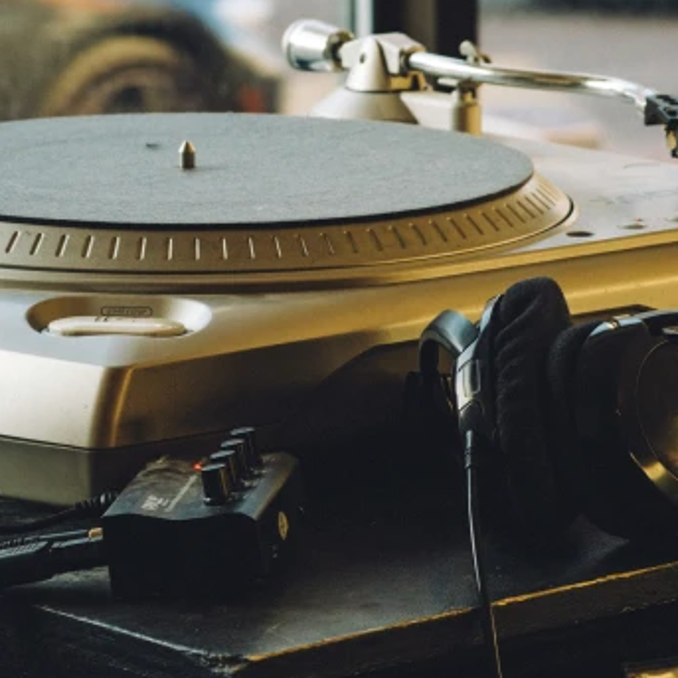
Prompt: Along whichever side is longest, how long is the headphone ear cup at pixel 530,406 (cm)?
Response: 9.3 centimetres.

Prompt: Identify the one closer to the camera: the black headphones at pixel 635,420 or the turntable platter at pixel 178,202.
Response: The black headphones.

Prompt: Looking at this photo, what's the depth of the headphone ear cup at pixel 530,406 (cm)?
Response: 110.3 centimetres.

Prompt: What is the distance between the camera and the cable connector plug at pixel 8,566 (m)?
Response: 1.112 metres.

